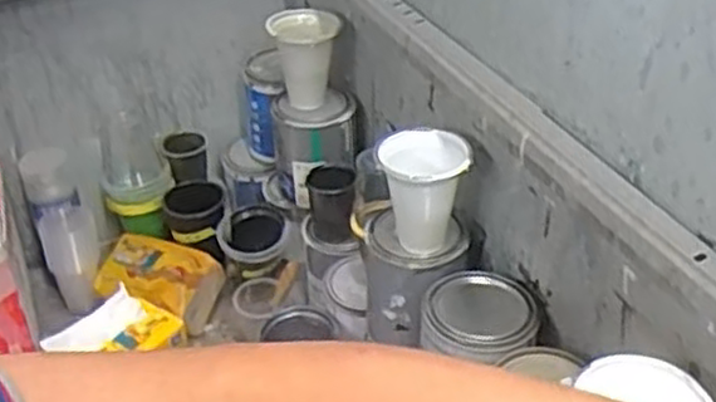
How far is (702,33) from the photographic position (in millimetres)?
564

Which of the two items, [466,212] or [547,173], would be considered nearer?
[547,173]

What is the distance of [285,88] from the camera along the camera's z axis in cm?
119.6

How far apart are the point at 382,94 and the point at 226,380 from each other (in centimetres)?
83.6

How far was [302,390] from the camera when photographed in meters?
0.313

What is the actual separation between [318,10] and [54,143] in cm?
41.6

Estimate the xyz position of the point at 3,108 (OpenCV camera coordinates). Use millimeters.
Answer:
(-478, -125, 1194)

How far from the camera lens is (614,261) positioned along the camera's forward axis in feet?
2.348

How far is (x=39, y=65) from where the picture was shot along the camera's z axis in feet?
3.917

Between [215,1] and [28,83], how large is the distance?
0.908ft

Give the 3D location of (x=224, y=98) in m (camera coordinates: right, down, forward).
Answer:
(-0.203, -0.156, 1.339)

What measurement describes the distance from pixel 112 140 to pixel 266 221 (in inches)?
10.95

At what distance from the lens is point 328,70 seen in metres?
1.139

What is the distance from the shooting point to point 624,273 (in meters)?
0.715

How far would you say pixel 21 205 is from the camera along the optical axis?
130.2 cm

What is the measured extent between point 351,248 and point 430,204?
281 millimetres

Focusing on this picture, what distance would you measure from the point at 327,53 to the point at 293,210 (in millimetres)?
231

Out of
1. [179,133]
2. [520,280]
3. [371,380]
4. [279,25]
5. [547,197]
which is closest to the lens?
[371,380]

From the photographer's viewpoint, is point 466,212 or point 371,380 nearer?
point 371,380

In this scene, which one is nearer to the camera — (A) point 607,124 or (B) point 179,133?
(A) point 607,124

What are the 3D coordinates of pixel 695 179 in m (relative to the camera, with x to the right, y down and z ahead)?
(0.232, -0.015, 0.605)

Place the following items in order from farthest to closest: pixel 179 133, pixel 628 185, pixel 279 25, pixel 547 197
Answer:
pixel 179 133 > pixel 279 25 > pixel 547 197 > pixel 628 185

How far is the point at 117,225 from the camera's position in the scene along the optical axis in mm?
1294
